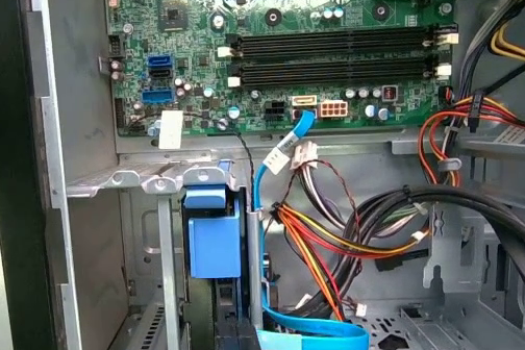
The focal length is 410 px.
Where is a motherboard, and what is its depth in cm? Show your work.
Location: (244, 27)
Edge pixels: (108, 32), (453, 29)
Span in the image = sqrt((453 - 108)^2 + (32 - 29)^2) = 345 px
True span: about 23.7 cm
Depth = focal length * true span / span in the image = 410 * 23.7 / 345 = 28.2 cm
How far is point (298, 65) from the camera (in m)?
0.290
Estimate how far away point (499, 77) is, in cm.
29.4
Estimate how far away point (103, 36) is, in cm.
29.3
